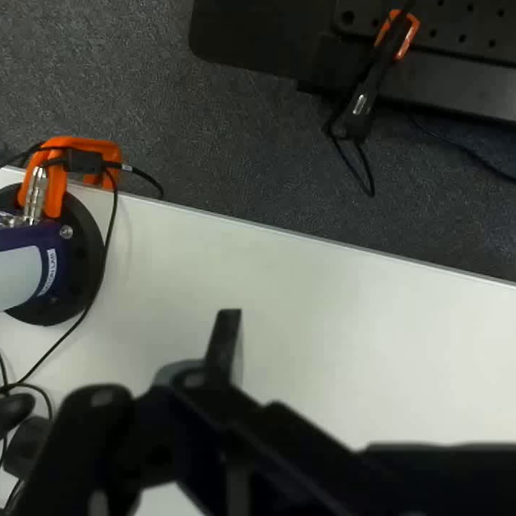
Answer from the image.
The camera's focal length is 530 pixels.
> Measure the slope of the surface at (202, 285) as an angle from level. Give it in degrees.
0
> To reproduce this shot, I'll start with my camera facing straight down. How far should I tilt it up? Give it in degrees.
15
